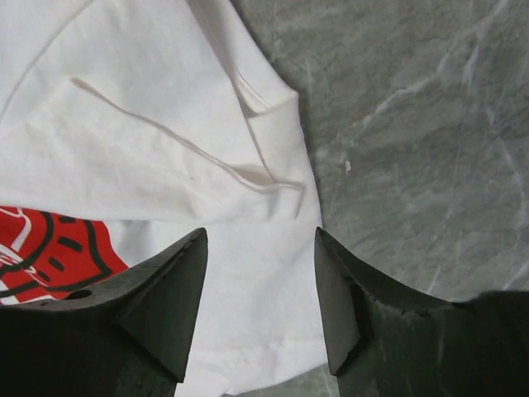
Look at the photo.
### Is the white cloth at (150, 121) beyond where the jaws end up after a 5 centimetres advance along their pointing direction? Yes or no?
yes

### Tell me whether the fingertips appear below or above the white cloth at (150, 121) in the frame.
In the frame, the fingertips are below the white cloth at (150, 121).

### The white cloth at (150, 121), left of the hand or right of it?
Left, as far as I can tell.

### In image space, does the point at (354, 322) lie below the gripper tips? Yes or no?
Yes.

